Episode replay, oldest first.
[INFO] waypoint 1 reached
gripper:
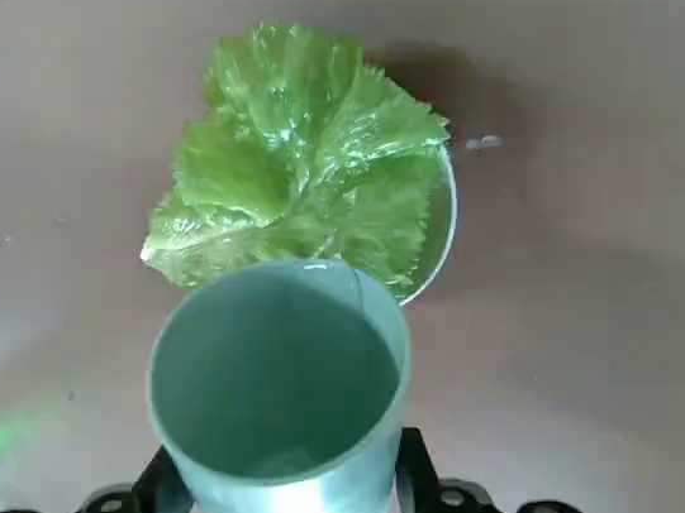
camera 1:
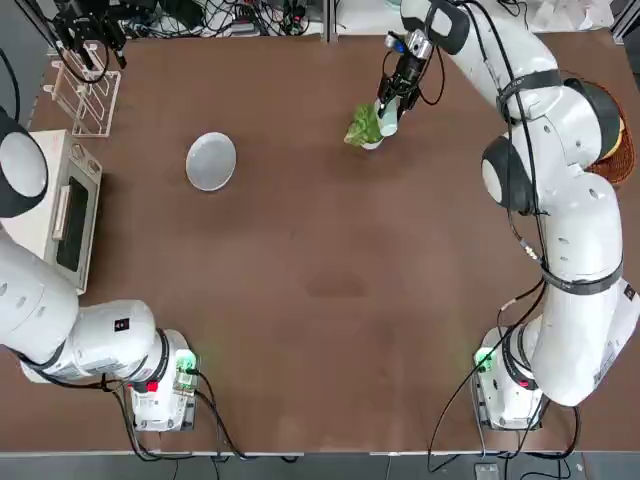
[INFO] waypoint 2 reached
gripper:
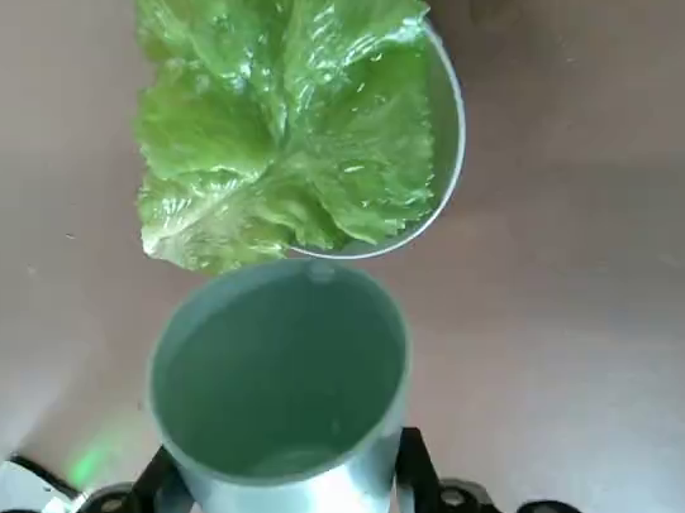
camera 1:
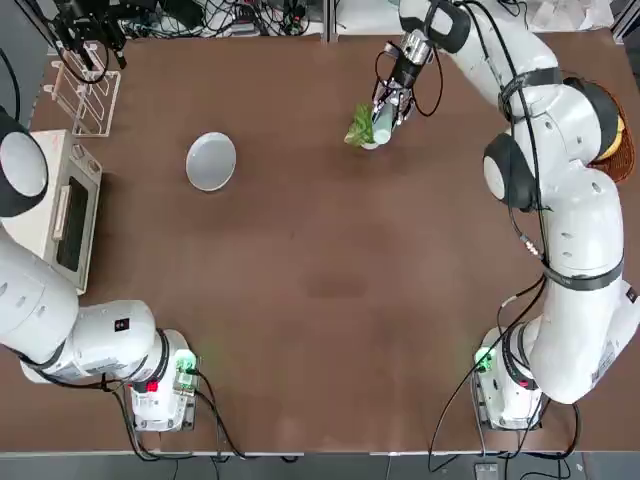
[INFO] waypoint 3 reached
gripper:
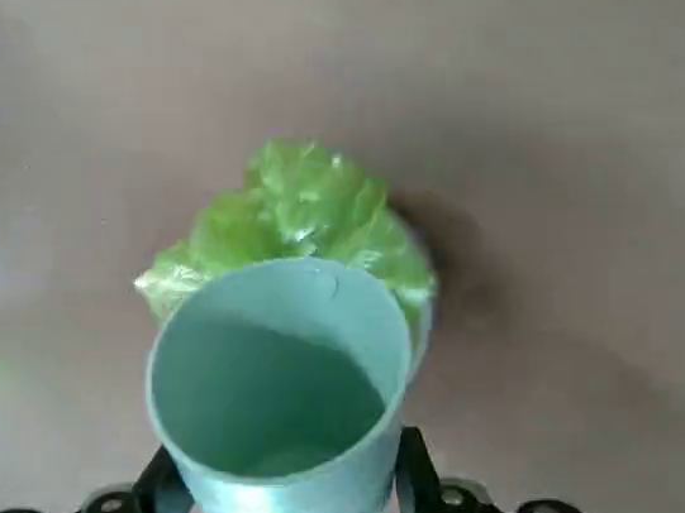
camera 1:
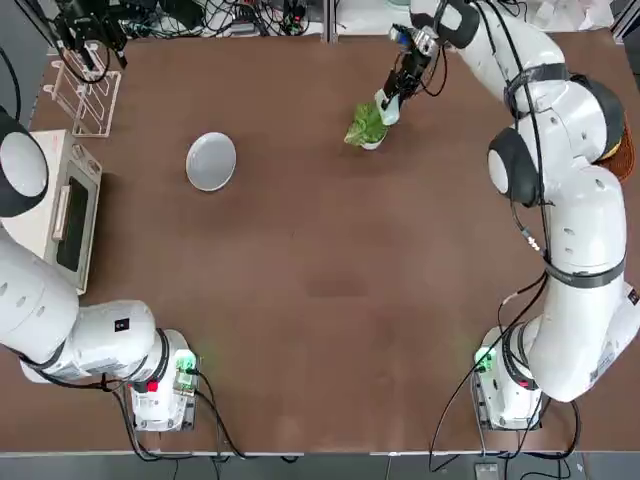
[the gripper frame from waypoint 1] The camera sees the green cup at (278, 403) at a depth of 172 mm.
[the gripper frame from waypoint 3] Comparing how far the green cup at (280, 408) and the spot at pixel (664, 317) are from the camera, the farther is the spot at pixel (664, 317).
